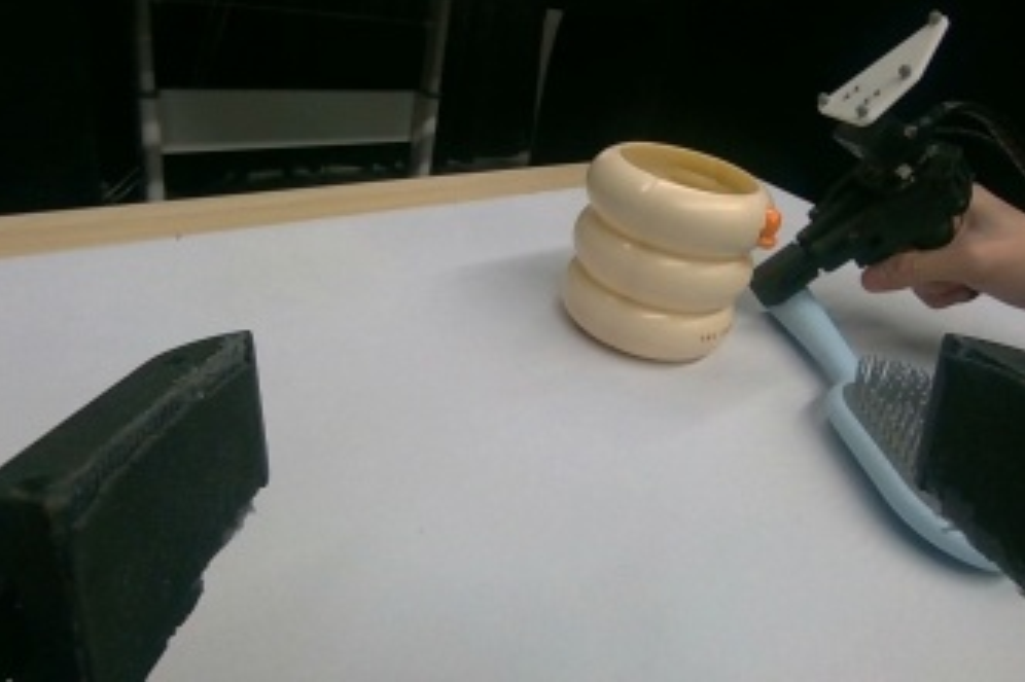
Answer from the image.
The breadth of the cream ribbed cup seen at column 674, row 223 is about 3.7 in.
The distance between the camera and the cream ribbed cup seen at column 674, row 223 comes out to 13.0 in.
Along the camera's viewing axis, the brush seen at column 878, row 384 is 14.2 in out.
